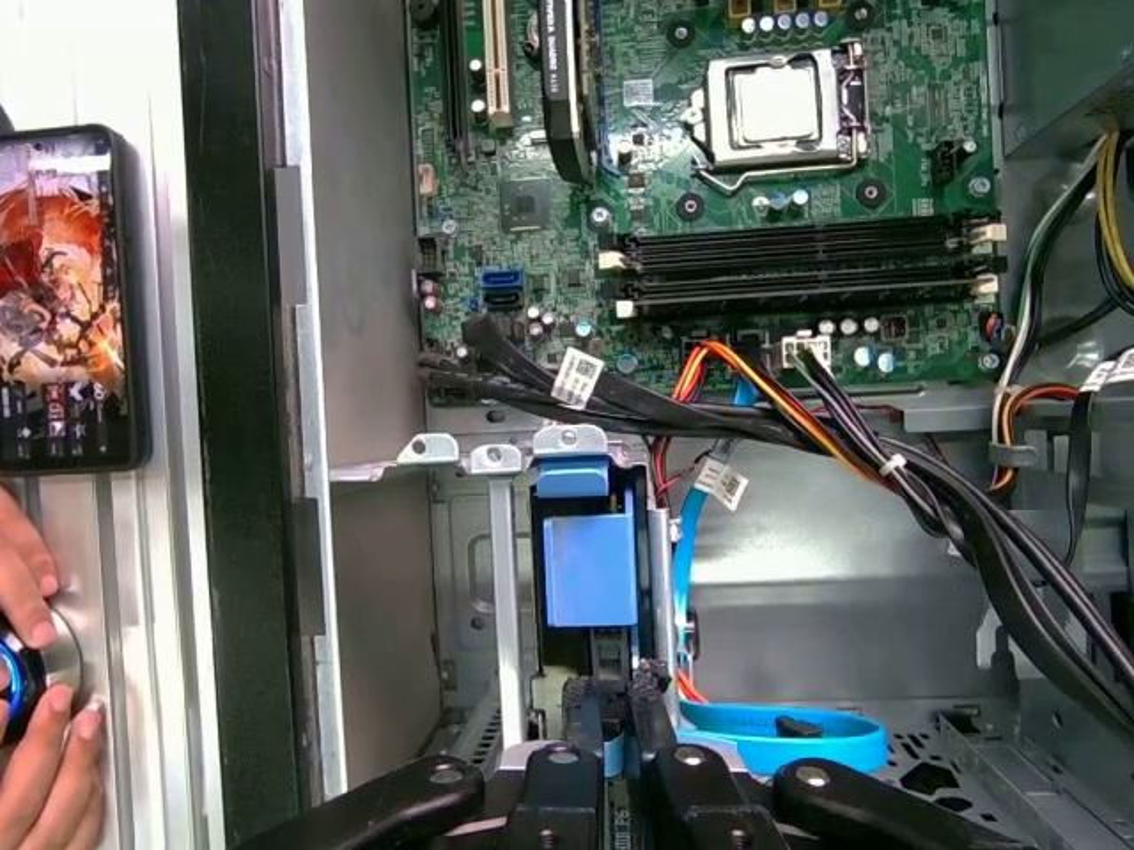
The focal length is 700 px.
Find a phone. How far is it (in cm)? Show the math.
Position in the image: (62, 294)
Endpoints: (74, 128), (74, 471)
Size in the image = 471 - 128 = 343 px
True size: about 16.6 cm
Depth = focal length * true size / size in the image = 700 * 16.6 / 343 = 33.9 cm
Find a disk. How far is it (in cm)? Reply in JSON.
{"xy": [589, 569], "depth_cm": 16.5}
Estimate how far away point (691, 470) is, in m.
0.263
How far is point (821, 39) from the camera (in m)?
0.292
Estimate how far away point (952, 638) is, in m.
0.308
